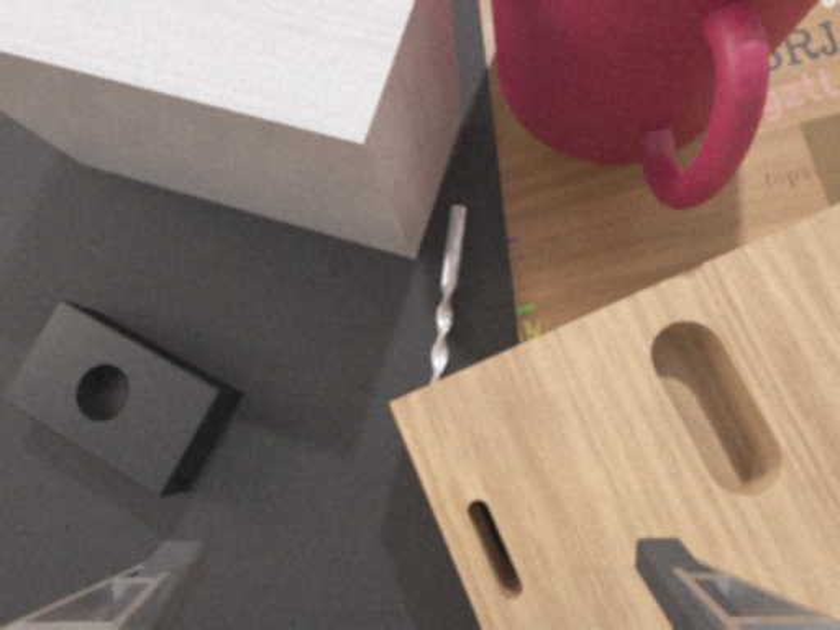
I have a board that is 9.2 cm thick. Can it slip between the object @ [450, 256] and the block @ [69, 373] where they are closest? no
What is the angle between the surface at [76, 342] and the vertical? 90°
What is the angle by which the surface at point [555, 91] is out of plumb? 3°
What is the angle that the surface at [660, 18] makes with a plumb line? 3°
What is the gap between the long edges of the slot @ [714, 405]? 1.8 cm
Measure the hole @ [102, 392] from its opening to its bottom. 1.0 cm
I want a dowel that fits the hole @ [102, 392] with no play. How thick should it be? 1.9 cm
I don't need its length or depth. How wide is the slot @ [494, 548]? 0.6 cm
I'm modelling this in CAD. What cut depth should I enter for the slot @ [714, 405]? 1.6 cm
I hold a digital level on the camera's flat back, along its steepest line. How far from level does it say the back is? 13°
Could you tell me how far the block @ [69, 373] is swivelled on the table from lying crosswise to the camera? 28°
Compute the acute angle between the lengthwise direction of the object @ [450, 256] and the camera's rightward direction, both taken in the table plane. 82°
